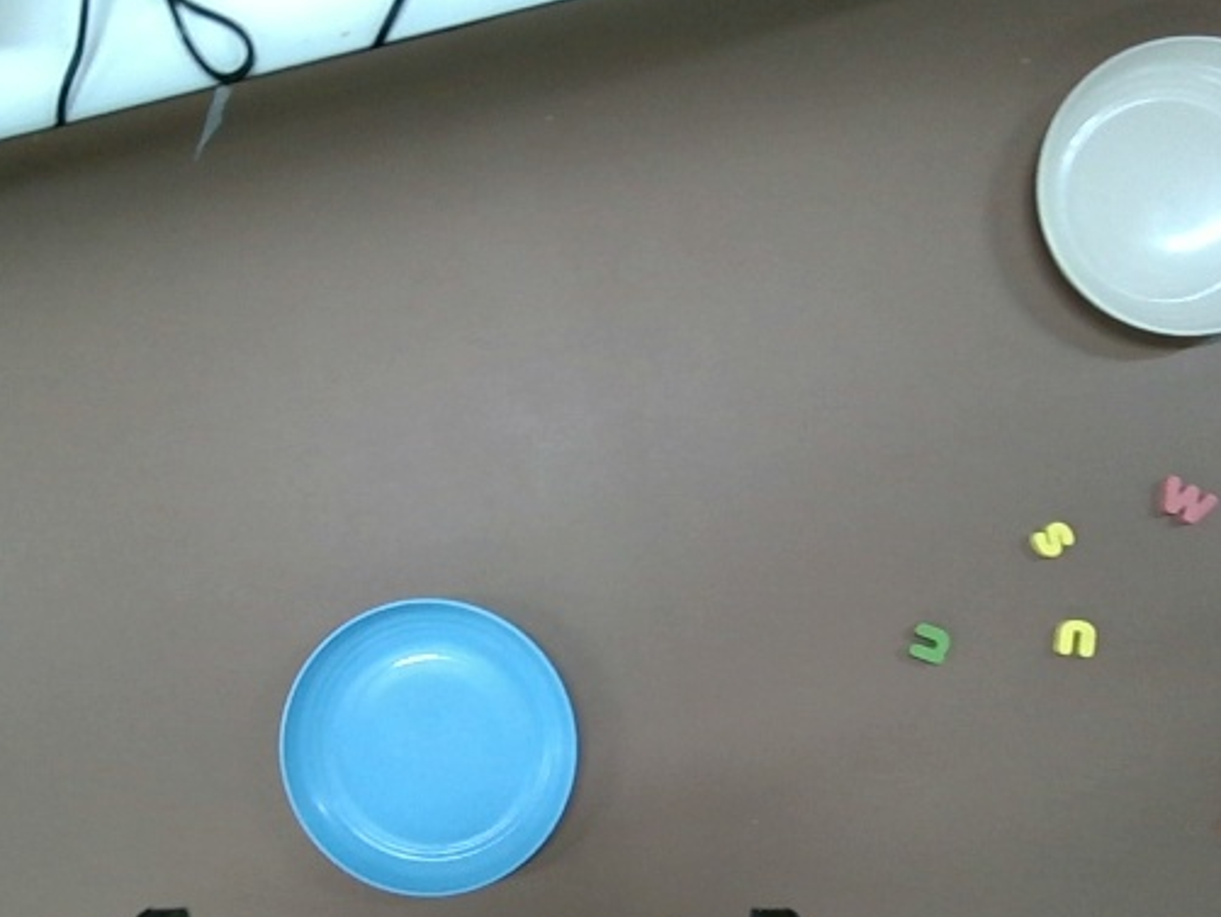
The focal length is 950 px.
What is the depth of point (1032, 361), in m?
0.64
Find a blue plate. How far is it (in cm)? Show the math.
Pixel: (431, 750)
Edge pixels: (428, 599), (428, 896)
Apparent size = 896 − 599 = 297 px
Real size ≈ 19.8 cm
Depth = focal length × real size ÷ apparent size = 950 × 19.8 ÷ 297 = 63.3 cm
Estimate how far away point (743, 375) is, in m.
0.64
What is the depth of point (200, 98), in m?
0.65
